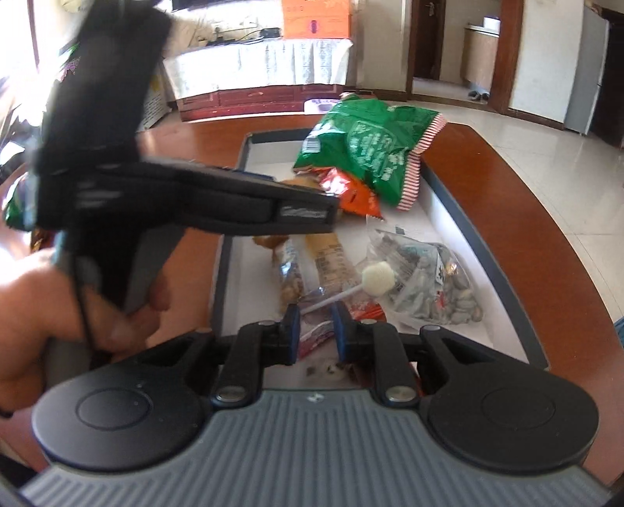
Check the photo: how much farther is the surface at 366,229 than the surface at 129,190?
155 mm
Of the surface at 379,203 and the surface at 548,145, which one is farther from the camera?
the surface at 548,145
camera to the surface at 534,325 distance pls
158 mm
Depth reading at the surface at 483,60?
2246 mm
